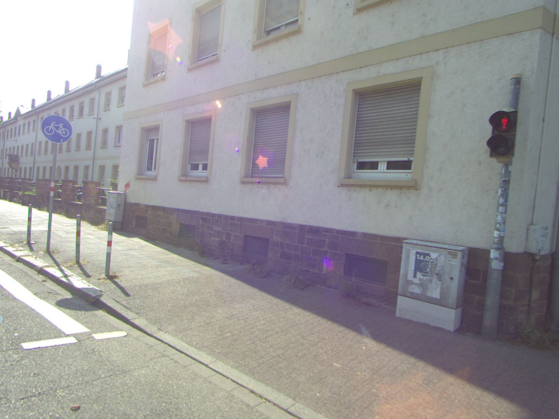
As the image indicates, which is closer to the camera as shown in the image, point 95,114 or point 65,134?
point 65,134

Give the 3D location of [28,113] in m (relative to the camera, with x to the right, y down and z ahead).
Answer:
(-32.64, -12.03, 45.29)

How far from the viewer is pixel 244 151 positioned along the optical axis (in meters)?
8.01

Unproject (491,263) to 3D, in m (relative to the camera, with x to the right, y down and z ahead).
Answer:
(2.81, 0.68, 4.54)

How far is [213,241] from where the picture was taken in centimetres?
850

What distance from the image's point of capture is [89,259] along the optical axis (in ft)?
22.9

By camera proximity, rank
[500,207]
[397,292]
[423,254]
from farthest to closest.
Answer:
[397,292] → [423,254] → [500,207]

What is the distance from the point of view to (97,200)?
14856 mm

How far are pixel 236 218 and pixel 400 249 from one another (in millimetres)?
3942

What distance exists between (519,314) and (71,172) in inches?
1505

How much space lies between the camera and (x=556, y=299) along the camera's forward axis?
15.5 ft

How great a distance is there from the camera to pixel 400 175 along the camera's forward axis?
571cm

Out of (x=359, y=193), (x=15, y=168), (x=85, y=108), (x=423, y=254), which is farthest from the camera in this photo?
(x=15, y=168)

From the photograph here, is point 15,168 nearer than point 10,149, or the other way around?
point 15,168

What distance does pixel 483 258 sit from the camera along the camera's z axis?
4623 millimetres

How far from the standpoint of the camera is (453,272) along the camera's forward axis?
14.9 feet

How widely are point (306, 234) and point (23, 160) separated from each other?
181 feet

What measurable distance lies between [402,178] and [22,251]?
800cm

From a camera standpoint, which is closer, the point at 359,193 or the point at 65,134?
the point at 359,193

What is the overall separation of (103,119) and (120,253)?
83.7ft

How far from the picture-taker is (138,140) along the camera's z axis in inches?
461

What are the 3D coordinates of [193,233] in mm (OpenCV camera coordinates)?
(-2310, 615, 9205)

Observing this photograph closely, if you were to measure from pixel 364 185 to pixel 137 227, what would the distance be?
27.1 ft
